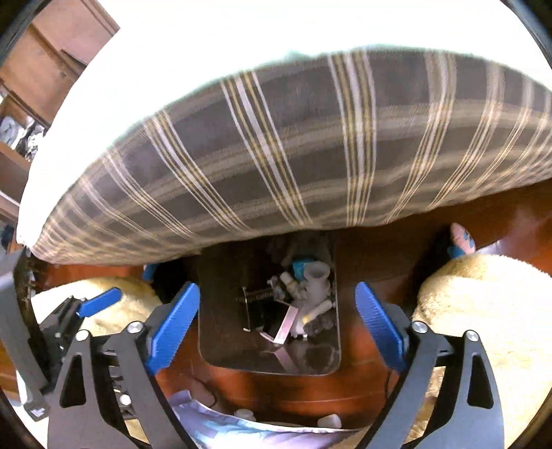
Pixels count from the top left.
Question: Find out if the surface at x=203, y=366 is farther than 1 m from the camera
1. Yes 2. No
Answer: 2

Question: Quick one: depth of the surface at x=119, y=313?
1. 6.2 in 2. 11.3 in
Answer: 2

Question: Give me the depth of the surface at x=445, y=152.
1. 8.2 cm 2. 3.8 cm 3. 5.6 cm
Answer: 1

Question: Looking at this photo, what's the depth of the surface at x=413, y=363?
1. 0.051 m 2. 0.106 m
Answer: 1

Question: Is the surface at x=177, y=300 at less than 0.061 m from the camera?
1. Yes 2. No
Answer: 2

